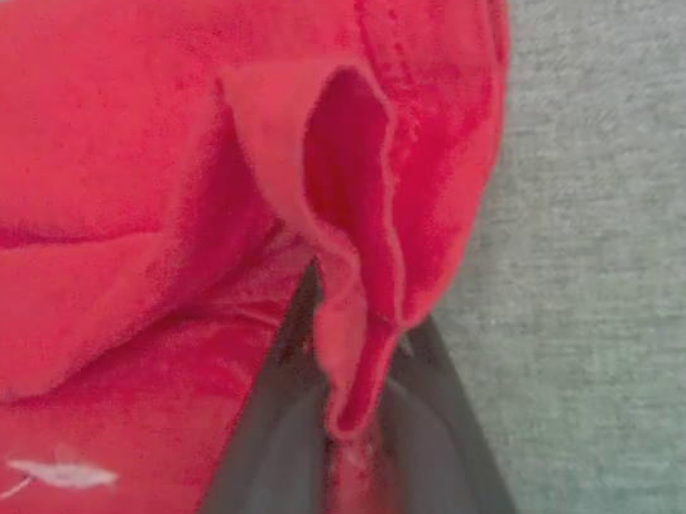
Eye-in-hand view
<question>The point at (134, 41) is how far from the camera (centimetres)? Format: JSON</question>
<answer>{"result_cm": 10.2}</answer>
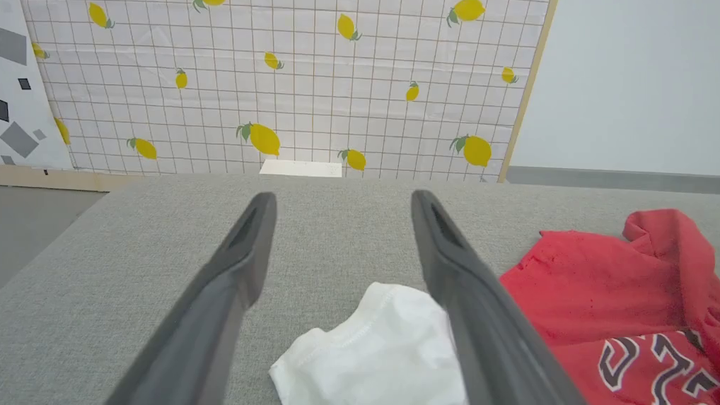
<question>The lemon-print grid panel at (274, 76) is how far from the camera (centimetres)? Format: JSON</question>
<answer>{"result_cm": 78.2}</answer>
